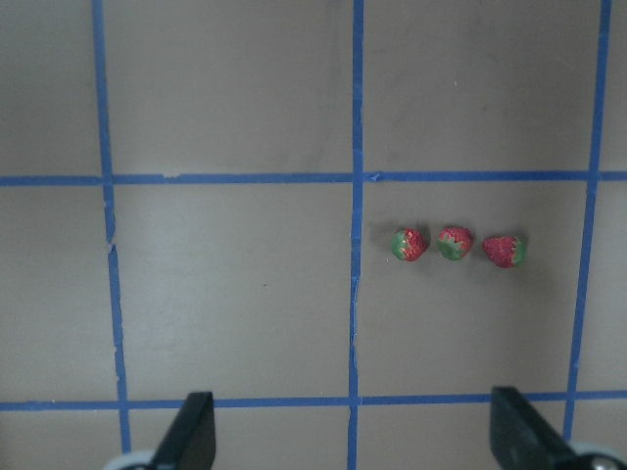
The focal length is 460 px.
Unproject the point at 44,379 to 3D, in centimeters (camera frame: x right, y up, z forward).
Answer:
(-28.1, -14.9, 47.2)

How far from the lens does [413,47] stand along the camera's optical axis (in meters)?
0.429

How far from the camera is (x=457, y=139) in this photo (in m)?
0.444

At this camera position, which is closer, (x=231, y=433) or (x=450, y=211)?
(x=450, y=211)

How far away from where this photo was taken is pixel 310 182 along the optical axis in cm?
44.7

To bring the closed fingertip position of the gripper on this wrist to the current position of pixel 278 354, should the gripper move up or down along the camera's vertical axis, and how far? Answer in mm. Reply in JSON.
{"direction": "down", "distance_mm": 66}

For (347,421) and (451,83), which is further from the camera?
(347,421)

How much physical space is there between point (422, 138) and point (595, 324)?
271mm

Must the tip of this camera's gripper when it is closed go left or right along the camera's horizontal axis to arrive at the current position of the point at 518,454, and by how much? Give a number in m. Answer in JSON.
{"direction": "right", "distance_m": 0.044}

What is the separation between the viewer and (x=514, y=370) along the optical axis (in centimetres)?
48.6

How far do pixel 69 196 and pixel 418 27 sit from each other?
0.371 meters

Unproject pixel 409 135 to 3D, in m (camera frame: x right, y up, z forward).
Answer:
(0.092, 0.098, 0.442)

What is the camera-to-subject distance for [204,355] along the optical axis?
0.473 meters

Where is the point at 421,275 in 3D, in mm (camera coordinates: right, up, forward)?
(110, -40, 467)

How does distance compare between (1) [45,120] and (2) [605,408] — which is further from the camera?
(2) [605,408]

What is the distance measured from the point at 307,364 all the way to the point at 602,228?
0.335 m

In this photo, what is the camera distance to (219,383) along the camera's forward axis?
47.9 cm

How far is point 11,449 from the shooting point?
0.484 metres

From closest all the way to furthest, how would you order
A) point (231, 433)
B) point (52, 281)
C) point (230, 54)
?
point (230, 54)
point (52, 281)
point (231, 433)

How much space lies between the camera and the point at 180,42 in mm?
422

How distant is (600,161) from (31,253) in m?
0.571

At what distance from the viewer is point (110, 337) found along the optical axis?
466mm

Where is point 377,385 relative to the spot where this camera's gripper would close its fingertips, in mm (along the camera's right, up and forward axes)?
(55, -101, 324)

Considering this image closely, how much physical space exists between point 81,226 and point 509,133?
16.91 inches

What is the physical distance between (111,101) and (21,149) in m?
0.099

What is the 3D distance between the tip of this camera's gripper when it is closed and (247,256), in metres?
0.310

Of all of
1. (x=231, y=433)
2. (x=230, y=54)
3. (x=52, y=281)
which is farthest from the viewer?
(x=231, y=433)
